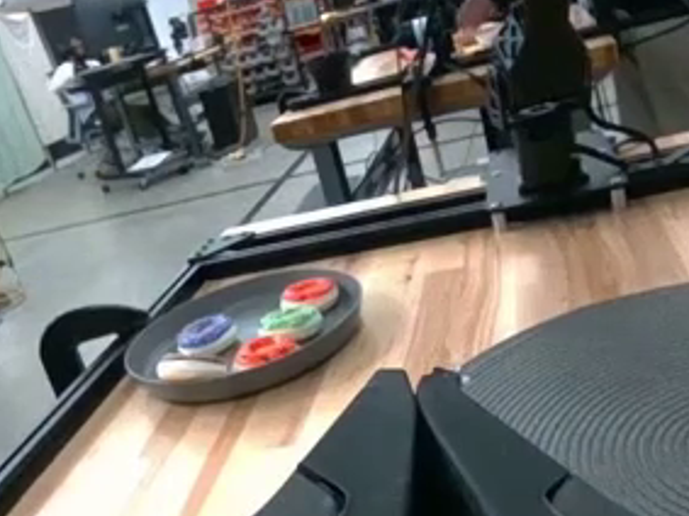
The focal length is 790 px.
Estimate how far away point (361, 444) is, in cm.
8.1
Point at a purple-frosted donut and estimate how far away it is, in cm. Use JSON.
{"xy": [205, 339], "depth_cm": 63.1}
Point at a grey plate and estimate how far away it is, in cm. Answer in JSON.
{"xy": [249, 298], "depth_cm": 73.8}
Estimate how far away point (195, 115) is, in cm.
509.8
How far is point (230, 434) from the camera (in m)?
0.530
